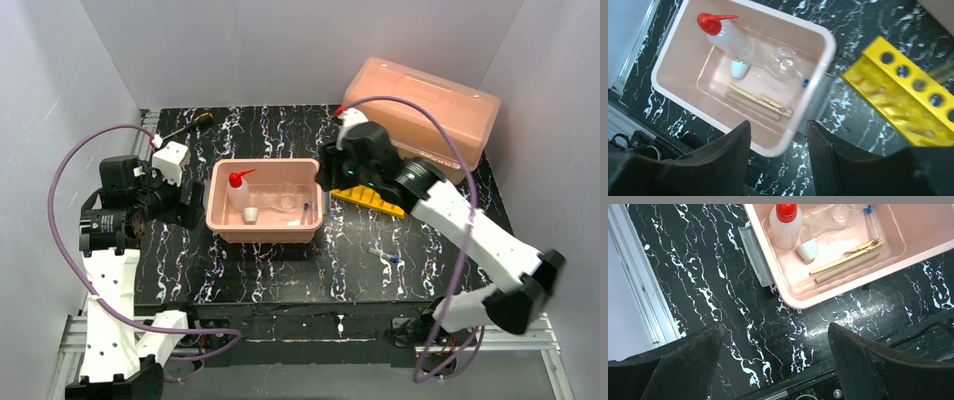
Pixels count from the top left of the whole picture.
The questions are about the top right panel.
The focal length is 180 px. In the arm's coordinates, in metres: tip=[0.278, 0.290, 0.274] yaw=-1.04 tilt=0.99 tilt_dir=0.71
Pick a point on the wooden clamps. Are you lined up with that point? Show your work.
Wooden clamps: at (770, 106)
Spot straight below the gripper: (795, 118)
Offset right in the picture: about -0.082 m
Offset up in the picture: about 0.028 m
Picture right, in the arm's axes = (cos(yaw), sin(yaw)) = (cos(-1.04), sin(-1.04)) = (0.506, -0.862)
Picture up, in the arm's axes = (-sin(yaw), cos(yaw)) = (0.862, 0.506)
Move = offset right * picture right + offset up * picture up = -0.082 * (0.506, -0.862) + 0.028 * (0.862, 0.506) = (-0.017, 0.085) m
New position = tip + move = (0.278, 0.290) + (-0.017, 0.085) = (0.261, 0.375) m
Length of the move = sqrt((-0.017)^2 + 0.085^2) = 0.087 m
Lined up (within 0.02 m)? 0.087 >= 0.02, so no
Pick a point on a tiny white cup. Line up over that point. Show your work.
Tiny white cup: at (738, 68)
Spot straight below the gripper: (795, 118)
Offset right in the picture: about -0.152 m
Offset up in the picture: about 0.115 m
Picture right, in the arm's axes = (cos(yaw), sin(yaw)) = (cos(-1.04), sin(-1.04)) = (0.506, -0.862)
Picture up, in the arm's axes = (-sin(yaw), cos(yaw)) = (0.862, 0.506)
Move = offset right * picture right + offset up * picture up = -0.152 * (0.506, -0.862) + 0.115 * (0.862, 0.506) = (0.022, 0.189) m
New position = tip + move = (0.278, 0.290) + (0.022, 0.189) = (0.300, 0.479) m
Length of the move = sqrt(0.022^2 + 0.189^2) = 0.190 m
Already lined up (within 0.02 m)? 0.190 >= 0.02, so no
